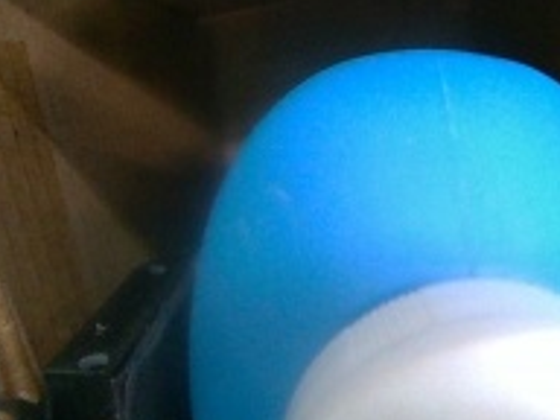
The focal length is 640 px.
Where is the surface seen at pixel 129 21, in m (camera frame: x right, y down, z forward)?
(-0.031, -0.039, 0.140)

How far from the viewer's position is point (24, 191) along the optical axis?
0.275ft

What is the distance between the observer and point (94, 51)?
0.118 m

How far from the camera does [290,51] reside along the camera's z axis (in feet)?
0.699

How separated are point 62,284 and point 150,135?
6.9 centimetres

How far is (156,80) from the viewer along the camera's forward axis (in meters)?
0.154

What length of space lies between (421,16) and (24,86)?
0.149 metres

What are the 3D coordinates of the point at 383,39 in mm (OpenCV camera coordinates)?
(34, -56, 209)

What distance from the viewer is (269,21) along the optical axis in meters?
0.211

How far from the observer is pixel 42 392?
0.069m

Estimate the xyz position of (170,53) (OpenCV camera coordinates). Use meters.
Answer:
(-0.028, -0.040, 0.170)

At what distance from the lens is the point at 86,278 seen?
84 mm

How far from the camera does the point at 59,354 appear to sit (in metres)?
0.070

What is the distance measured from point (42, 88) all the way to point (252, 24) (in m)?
0.128

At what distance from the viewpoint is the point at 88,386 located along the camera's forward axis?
6.6cm
